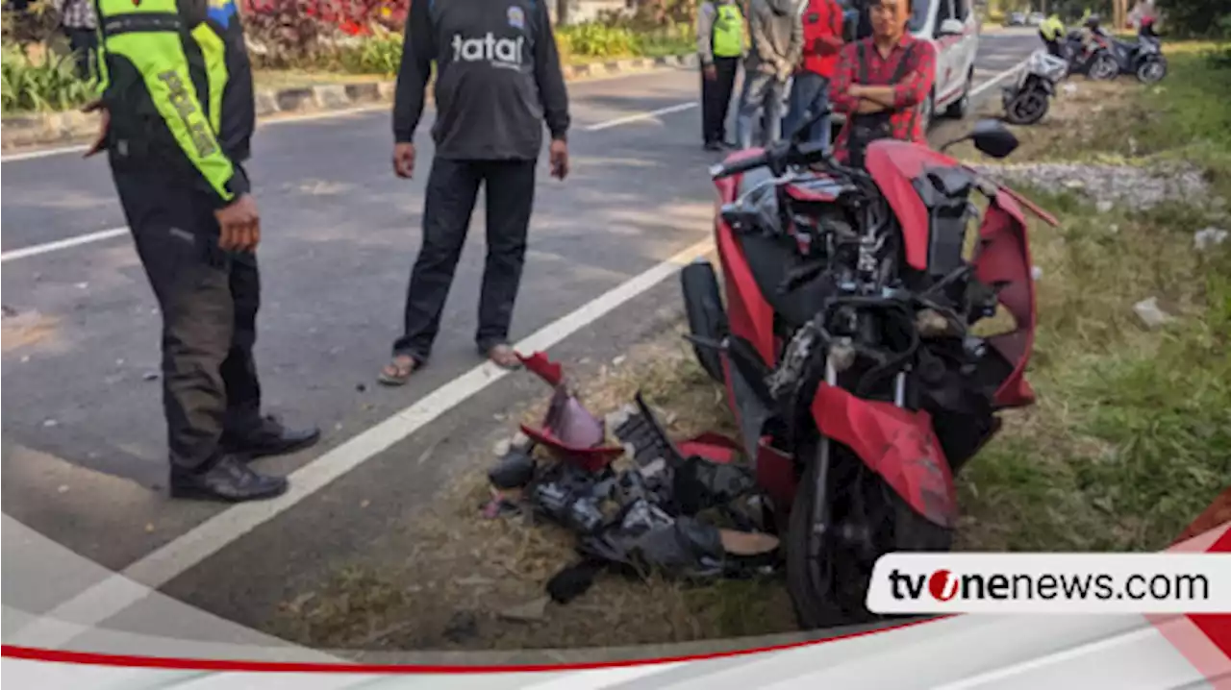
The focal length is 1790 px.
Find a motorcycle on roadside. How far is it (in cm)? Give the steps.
Location: (862, 346)
Edges: (843, 623), (877, 143)
Size in pixels = sqrt((877 - 843)^2 + (623 - 143)^2) = 481 px
Physical size ≈ 119.4 cm
Depth = focal length * physical size / size in pixels = 1790 * 119.4 / 481 = 444.3 cm
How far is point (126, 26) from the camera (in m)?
4.216
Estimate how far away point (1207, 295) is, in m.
3.993
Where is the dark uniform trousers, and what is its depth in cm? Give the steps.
Location: (196, 314)
Edges: (163, 174), (215, 456)
Size in pixels = sqrt((215 - 163)^2 + (456 - 174)^2) = 287 px
Physical size ≈ 72.4 cm
Depth = focal length * physical size / size in pixels = 1790 * 72.4 / 287 = 451.6 cm
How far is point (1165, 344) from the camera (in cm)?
398.8
